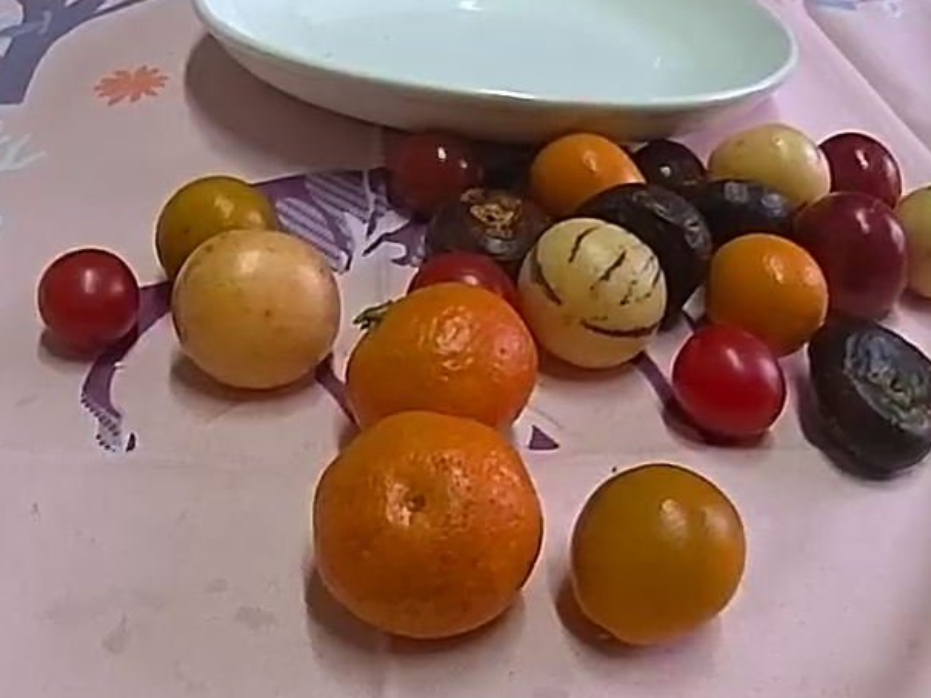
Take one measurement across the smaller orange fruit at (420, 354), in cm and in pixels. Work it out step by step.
Actual span ≈ 4.3 cm
Endpoints: (352, 353), (536, 357)
Span in the image = √((536 - 352)² + (357 - 353)²) = 184 px
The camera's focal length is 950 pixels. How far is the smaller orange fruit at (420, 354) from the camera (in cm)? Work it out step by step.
Distance from the camera = focal length · actual span / span in the image = 950 · 4.3 / 184 = 22.2 cm
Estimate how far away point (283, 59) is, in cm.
29.7
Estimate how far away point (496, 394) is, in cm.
21.5
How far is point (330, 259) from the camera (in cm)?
29.7
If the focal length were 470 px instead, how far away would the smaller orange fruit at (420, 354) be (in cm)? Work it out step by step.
Distance from the camera = focal length · actual span / span in the image = 470 · 4.3 / 184 = 11.0 cm
